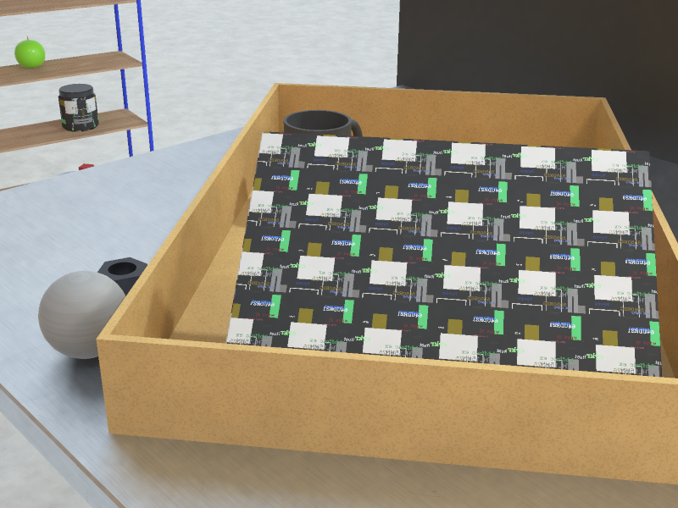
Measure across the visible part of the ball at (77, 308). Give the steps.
True size ~ 6.4 cm
Opposite edges: (58, 351), (95, 272)
Size in pixels = sqrt((95 - 58)**2 + (351 - 272)**2) = 87 px
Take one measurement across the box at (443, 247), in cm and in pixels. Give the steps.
True size ~ 28.7 cm
Opposite edges: (245, 232), (655, 264)
Size in pixels = sqrt((655 - 245)**2 + (264 - 232)**2) = 411 px
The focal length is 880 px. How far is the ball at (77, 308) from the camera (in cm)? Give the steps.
Distance from the camera = focal length * true size / size in pixels = 880 * 6.4 / 87 = 64.7 cm
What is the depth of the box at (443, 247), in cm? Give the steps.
Distance from the camera = focal length * true size / size in pixels = 880 * 28.7 / 411 = 61.5 cm
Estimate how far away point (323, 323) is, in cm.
60.4
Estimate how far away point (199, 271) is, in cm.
77.6
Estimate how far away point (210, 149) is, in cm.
109.7
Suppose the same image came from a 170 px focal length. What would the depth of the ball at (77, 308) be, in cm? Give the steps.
Distance from the camera = focal length * true size / size in pixels = 170 * 6.4 / 87 = 12.5 cm
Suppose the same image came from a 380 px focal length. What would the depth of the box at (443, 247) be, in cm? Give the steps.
Distance from the camera = focal length * true size / size in pixels = 380 * 28.7 / 411 = 26.5 cm
